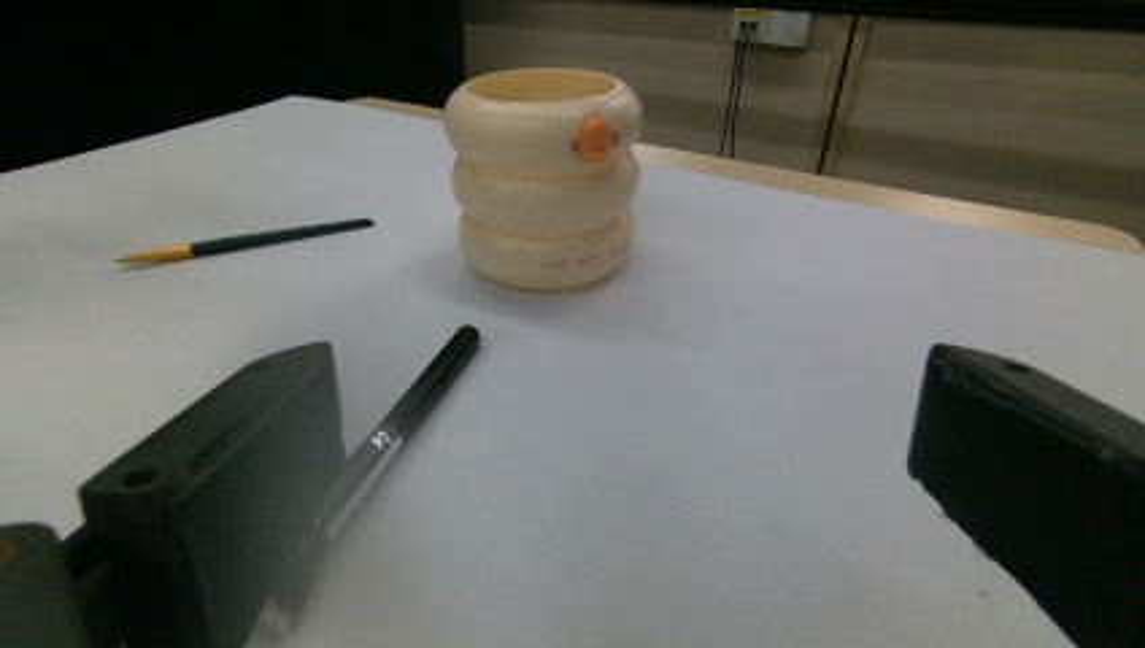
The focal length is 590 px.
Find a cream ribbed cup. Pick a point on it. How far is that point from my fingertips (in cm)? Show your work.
Where the fingertips would meet: pixel (618, 356), depth ≈ 11.2 cm
Cream ribbed cup: pixel (541, 122), depth ≈ 26.5 cm
Ahead = object depth - fingertip depth = 26.5 - 11.2 = 15.3 cm
Right of the fingertips ≈ -2.2 cm
Down from the fingertips ≈ -9.7 cm
Straight-line distance = sqrt(ahead^2 + right^2 + down^2) = sqrt(15.3^2 + (-2.2)^2 + (-9.7)^2) = 18.2 cm
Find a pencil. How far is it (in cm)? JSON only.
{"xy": [184, 249], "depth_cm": 35.0}
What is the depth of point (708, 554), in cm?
18.8
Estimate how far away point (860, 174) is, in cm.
145.1
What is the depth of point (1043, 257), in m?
0.35
